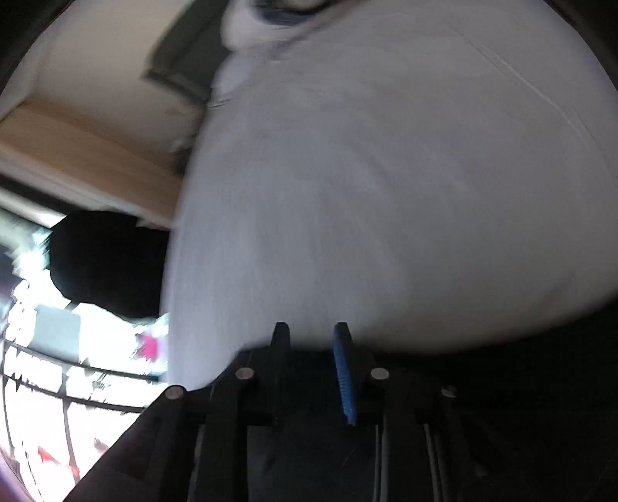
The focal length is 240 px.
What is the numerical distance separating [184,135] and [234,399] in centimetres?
205.8

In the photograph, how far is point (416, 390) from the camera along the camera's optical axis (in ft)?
0.212

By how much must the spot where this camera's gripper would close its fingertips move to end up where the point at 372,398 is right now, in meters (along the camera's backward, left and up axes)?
(0.063, -0.020, -0.006)

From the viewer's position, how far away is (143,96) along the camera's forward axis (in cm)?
114.8

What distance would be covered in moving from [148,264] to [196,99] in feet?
4.208

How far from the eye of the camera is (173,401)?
58 millimetres

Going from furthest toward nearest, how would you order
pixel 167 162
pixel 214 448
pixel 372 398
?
pixel 167 162
pixel 372 398
pixel 214 448

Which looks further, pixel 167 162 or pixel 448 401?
pixel 167 162

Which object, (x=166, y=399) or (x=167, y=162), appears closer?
(x=166, y=399)

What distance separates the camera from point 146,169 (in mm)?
1338

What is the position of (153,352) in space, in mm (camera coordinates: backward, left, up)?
(-1915, 1540, -857)

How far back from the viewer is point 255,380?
7.3 centimetres

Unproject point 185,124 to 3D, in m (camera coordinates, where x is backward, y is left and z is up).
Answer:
(-1.488, 0.990, 1.172)

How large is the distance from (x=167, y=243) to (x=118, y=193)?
2.006 ft

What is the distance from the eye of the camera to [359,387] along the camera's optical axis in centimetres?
7.2

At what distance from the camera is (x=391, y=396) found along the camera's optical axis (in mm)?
63

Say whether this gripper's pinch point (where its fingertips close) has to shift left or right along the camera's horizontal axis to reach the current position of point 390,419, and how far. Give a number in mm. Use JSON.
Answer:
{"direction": "right", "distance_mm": 23}

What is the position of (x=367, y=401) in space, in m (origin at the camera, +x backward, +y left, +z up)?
(-0.066, -0.020, -0.043)

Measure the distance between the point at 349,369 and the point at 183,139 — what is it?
80.38 inches

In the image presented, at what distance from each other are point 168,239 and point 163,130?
116.7cm

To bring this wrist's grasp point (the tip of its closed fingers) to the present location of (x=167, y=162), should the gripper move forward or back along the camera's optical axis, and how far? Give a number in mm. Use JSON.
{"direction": "forward", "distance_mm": 1420}

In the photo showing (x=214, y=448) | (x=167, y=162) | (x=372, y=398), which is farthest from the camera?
(x=167, y=162)

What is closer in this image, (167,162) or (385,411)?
(385,411)

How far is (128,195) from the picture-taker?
1.166m

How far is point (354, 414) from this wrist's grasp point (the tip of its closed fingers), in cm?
6.9

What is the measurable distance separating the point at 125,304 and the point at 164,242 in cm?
38.2

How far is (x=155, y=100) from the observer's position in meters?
1.225
